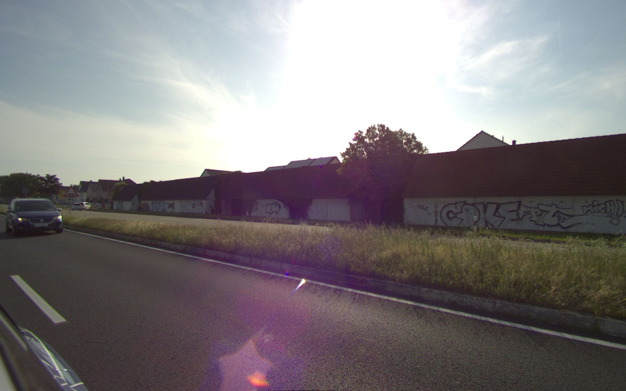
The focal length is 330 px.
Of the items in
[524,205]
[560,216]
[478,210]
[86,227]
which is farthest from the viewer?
[478,210]

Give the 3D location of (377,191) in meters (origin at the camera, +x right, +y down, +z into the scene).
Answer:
(6.66, -0.29, 31.17)

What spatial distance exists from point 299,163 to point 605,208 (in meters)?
53.1

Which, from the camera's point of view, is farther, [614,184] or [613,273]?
[614,184]

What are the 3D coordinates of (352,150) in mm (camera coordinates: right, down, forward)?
(4200, -4024, 30771)

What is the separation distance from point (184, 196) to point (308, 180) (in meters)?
29.4

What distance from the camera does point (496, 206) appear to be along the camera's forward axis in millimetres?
24361

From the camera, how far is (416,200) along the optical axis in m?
28.6

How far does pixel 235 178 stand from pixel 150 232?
4060cm

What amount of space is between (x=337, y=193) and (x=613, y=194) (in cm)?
2151

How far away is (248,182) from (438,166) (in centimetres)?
2812

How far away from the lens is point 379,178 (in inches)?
1133

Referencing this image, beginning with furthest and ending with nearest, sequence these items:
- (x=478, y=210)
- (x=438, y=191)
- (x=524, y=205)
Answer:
1. (x=438, y=191)
2. (x=478, y=210)
3. (x=524, y=205)

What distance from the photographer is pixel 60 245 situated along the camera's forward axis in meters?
11.7

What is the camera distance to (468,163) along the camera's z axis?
27.6 metres

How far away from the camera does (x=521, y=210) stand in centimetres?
2322

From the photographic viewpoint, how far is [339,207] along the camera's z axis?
34.4m

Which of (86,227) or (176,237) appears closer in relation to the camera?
(176,237)

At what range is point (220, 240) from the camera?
9.20 metres

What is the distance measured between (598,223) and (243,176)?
137 ft

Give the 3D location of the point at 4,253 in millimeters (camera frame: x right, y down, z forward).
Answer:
(-9060, 1699, 9700)

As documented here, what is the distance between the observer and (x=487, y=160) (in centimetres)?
2662

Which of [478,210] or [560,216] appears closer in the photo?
[560,216]
